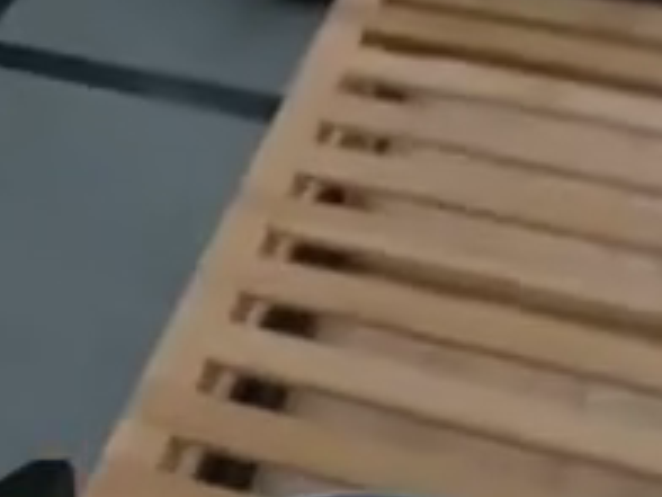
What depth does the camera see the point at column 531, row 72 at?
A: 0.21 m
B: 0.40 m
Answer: B
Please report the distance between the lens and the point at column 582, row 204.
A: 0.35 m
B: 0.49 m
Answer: A
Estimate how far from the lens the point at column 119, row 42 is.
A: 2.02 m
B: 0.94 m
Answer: A
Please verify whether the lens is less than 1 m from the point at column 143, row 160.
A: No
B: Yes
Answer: A
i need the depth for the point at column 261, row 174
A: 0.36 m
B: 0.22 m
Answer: A
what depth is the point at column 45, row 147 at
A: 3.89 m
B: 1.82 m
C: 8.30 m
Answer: B
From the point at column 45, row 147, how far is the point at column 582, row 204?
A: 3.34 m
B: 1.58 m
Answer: B
